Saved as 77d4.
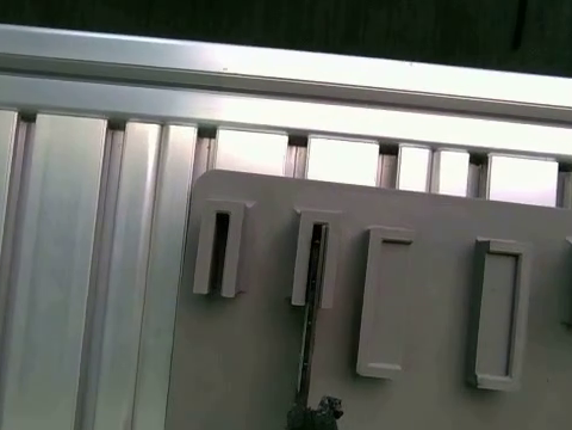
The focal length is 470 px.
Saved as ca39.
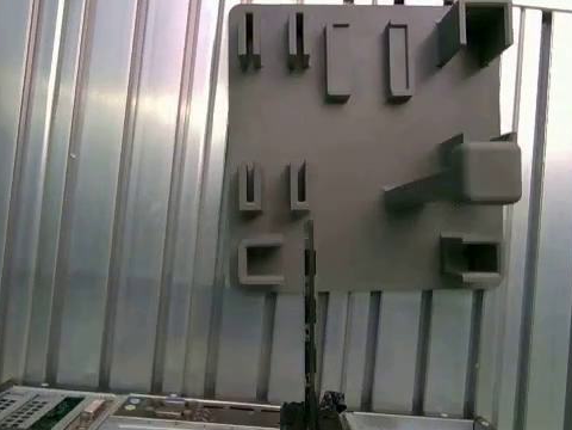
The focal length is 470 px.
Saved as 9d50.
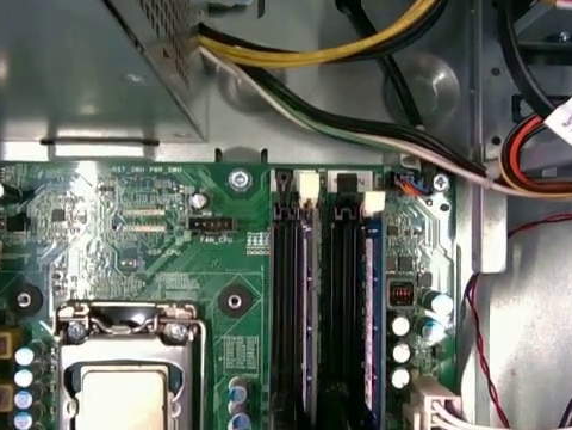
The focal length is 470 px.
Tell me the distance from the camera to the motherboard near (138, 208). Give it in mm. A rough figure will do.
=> 169 millimetres
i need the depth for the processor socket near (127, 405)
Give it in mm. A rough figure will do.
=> 161 millimetres
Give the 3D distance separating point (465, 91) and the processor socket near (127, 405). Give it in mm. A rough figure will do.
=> 171 millimetres
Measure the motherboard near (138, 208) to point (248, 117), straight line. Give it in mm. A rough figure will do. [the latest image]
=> 54 millimetres
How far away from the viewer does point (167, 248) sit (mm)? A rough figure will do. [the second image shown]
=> 354 millimetres
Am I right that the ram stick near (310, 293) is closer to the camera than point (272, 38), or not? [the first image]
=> yes
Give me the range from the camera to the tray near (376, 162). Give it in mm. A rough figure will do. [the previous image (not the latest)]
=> 358 millimetres
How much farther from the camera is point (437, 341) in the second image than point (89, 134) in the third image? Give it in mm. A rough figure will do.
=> 192 millimetres
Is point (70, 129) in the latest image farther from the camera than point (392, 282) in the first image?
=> no
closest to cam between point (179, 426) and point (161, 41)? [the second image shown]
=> point (179, 426)
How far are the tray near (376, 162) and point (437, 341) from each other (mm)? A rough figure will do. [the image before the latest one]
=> 145 millimetres
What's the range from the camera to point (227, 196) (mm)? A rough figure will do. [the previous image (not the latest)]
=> 355 millimetres
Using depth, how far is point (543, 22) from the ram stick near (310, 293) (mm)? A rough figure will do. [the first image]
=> 1166 millimetres
